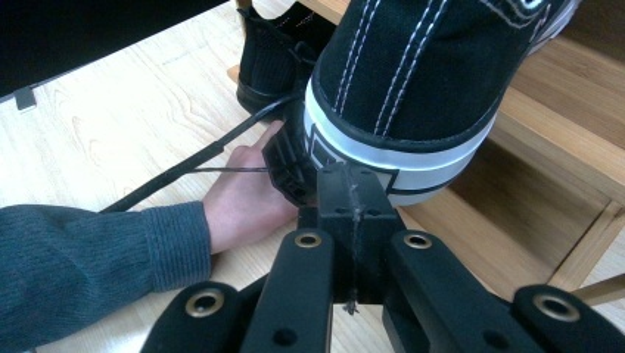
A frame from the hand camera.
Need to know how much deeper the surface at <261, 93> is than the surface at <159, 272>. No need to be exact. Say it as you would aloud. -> twelve centimetres
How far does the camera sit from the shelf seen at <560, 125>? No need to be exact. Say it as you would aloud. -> fifteen centimetres
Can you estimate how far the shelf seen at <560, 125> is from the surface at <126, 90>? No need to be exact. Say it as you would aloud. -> fifty centimetres
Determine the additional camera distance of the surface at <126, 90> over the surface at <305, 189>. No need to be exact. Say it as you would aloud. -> twenty centimetres
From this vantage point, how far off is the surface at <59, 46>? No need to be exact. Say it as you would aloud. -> sixty-two centimetres
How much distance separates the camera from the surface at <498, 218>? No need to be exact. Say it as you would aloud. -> thirty-three centimetres
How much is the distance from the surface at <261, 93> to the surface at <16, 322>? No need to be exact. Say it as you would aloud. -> twenty-eight centimetres
